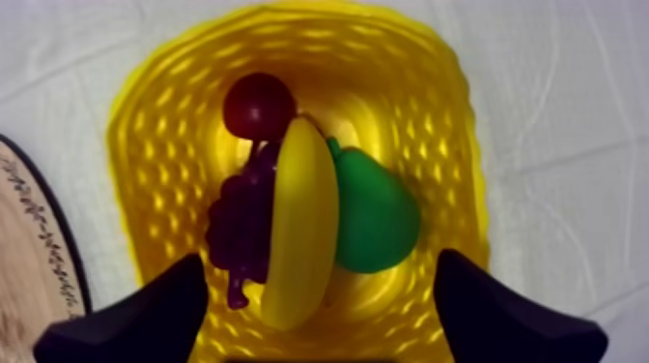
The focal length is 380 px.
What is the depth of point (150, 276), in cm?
17.1
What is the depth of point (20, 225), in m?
0.25
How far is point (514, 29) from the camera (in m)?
0.27
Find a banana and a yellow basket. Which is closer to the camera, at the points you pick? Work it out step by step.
Banana: pixel (305, 205), depth ≈ 19.7 cm
Yellow basket: pixel (366, 66), depth ≈ 22.6 cm
Depths: 19.7 < 22.6
Closer to the camera: banana
